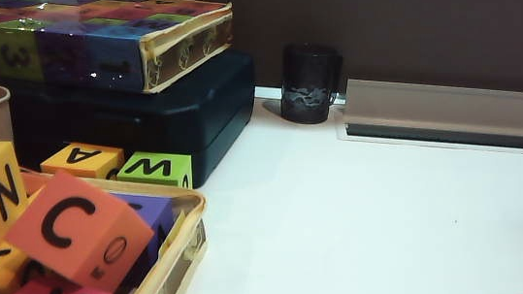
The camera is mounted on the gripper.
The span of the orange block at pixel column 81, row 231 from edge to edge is 0.067 m.
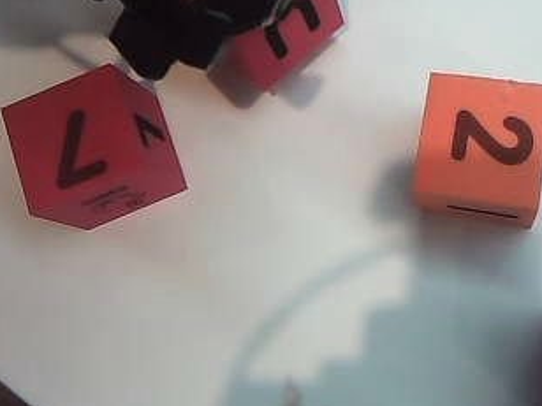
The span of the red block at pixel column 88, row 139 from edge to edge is 0.068 m.
